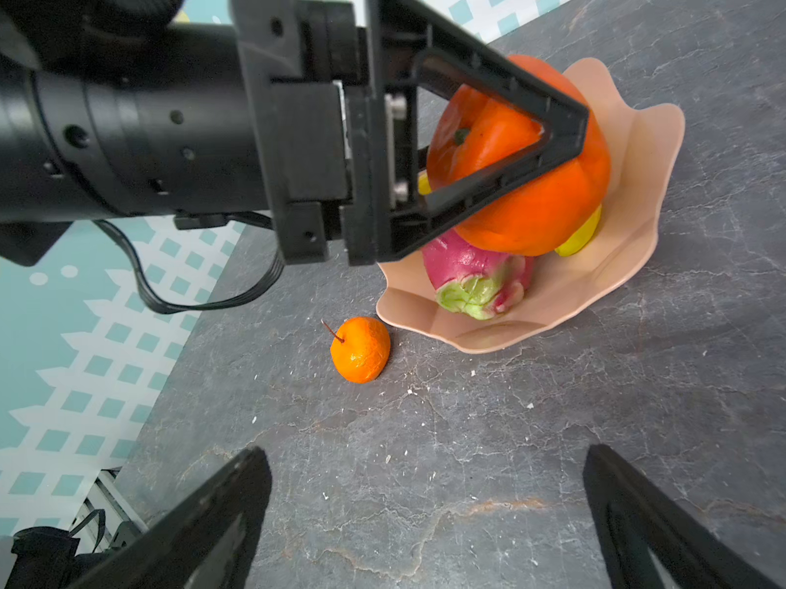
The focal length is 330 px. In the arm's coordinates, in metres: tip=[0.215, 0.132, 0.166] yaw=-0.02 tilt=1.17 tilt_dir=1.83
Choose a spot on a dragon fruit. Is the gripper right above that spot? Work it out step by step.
Dragon fruit: pixel (479, 281)
Going straight down, the gripper lands at: (565, 501)
Gap right in the image ~ -0.007 m
Gap up in the image ~ 0.112 m
Image right, in the arm's axes = (cos(yaw), sin(yaw)) = (cos(-0.02), sin(-0.02)) = (1.000, -0.020)
Image up, in the arm's axes = (-sin(yaw), cos(yaw)) = (0.020, 1.000)
Move = gap right * image right + gap up * image up = -0.007 * (1.000, -0.020) + 0.112 * (0.020, 1.000) = (-0.005, 0.112) m
New position = tip + move = (0.215, 0.132) + (-0.005, 0.112) = (0.210, 0.244) m
Distance to move = sqrt((-0.005)**2 + 0.112**2) = 0.112 m
Lined up (within 0.02 m)? 0.112 >= 0.02, so no
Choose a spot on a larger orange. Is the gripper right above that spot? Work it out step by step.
Larger orange: pixel (531, 219)
Going straight down, the gripper lands at: (565, 501)
Gap right in the image ~ 0.041 m (as if seen from straight overhead; perspective puts the point's pixel left of the landing spot)
Gap up in the image ~ 0.095 m
Image right, in the arm's axes = (cos(yaw), sin(yaw)) = (cos(-0.02), sin(-0.02)) = (1.000, -0.020)
Image up, in the arm's axes = (-sin(yaw), cos(yaw)) = (0.020, 1.000)
Move = gap right * image right + gap up * image up = 0.041 * (1.000, -0.020) + 0.095 * (0.020, 1.000) = (0.043, 0.094) m
New position = tip + move = (0.215, 0.132) + (0.043, 0.094) = (0.258, 0.226) m
Distance to move = sqrt(0.043**2 + 0.094**2) = 0.103 m
Lined up (within 0.02 m)? 0.103 >= 0.02, so no
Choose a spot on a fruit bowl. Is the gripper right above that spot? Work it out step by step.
Fruit bowl: pixel (627, 246)
Going straight down, the gripper lands at: (565, 501)
Gap right in the image ~ 0.079 m
Gap up in the image ~ 0.116 m
Image right, in the arm's axes = (cos(yaw), sin(yaw)) = (cos(-0.02), sin(-0.02)) = (1.000, -0.020)
Image up, in the arm's axes = (-sin(yaw), cos(yaw)) = (0.020, 1.000)
Move = gap right * image right + gap up * image up = 0.079 * (1.000, -0.020) + 0.116 * (0.020, 1.000) = (0.081, 0.114) m
New position = tip + move = (0.215, 0.132) + (0.081, 0.114) = (0.296, 0.246) m
Distance to move = sqrt(0.081**2 + 0.114**2) = 0.140 m
Lined up (within 0.02 m)? 0.140 >= 0.02, so no
